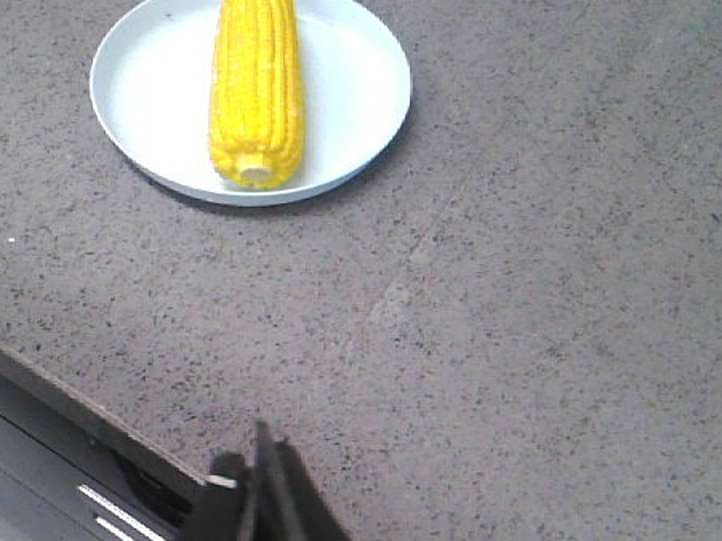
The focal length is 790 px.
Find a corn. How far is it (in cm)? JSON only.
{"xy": [258, 120], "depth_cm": 39.8}
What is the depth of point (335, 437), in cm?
35.3
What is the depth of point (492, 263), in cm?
40.7
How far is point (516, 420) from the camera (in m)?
0.358
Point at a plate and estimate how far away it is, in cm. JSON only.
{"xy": [156, 56], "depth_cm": 48.5}
